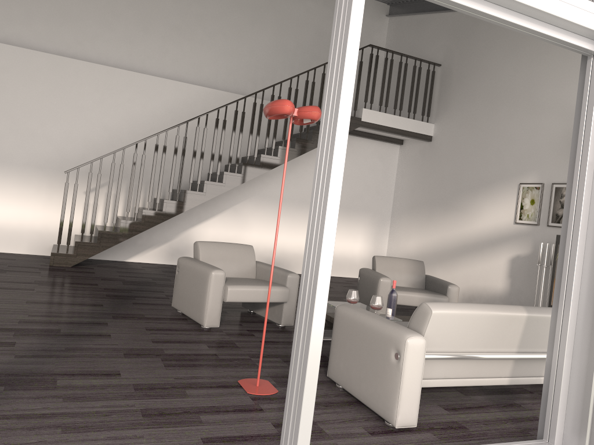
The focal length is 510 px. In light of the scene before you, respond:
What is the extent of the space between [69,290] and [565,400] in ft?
15.4

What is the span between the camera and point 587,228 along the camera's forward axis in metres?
2.74

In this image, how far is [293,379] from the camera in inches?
82.7

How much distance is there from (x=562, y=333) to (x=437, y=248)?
6.13 m

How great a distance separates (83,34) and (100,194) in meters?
2.89

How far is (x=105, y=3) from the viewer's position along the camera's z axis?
886cm

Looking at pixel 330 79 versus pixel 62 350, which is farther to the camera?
pixel 62 350

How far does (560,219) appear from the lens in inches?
261

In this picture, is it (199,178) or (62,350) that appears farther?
(199,178)

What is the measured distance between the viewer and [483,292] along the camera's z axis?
7710mm

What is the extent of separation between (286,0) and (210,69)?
2.14m

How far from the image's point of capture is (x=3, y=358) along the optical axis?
3168 millimetres

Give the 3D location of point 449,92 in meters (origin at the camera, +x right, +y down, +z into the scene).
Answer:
(2.67, -1.93, 8.98)

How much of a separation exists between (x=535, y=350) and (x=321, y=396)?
1.39m

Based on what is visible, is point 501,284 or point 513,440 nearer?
point 513,440

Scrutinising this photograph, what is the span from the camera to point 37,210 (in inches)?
301

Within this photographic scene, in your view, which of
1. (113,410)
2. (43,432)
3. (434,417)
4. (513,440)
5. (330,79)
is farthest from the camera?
(434,417)

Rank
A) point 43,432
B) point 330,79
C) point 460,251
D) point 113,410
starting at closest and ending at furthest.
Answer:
1. point 330,79
2. point 43,432
3. point 113,410
4. point 460,251

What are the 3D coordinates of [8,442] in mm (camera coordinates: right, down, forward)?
(-1224, 1021, 2181)

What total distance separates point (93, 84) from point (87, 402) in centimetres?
629

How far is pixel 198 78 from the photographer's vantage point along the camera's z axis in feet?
31.3

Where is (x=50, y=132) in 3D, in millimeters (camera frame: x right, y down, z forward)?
(-3682, -1043, 7686)

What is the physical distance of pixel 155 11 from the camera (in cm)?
919
